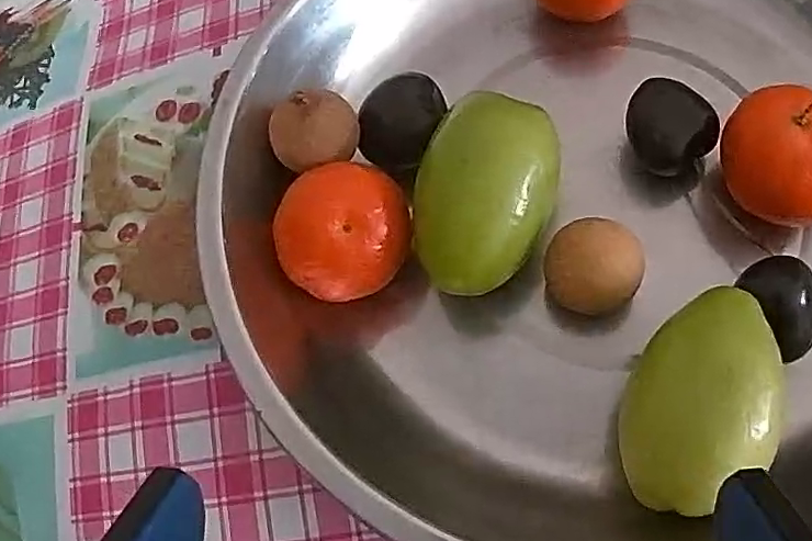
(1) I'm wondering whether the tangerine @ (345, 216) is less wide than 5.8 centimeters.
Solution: yes
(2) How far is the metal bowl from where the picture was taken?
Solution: 17.3 centimeters
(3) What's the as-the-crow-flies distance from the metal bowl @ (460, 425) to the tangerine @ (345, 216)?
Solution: 6.1 centimeters
